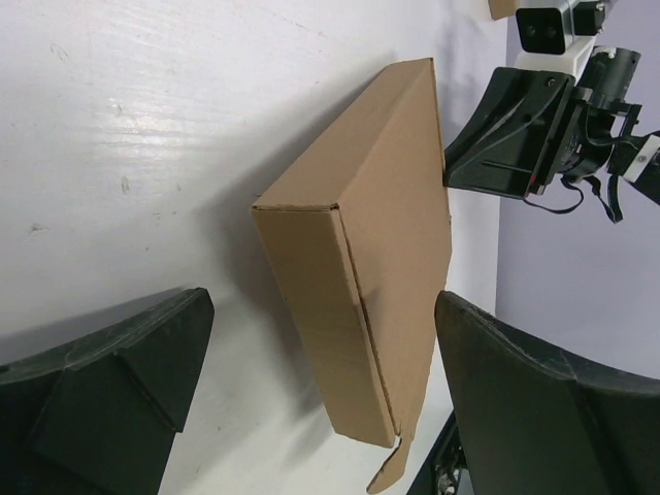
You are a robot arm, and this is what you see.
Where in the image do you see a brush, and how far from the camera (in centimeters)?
I can't find the brush in this picture.

Relative to my gripper, is the box at pixel (351, 268) on the left or the right?
Confirmed: right.

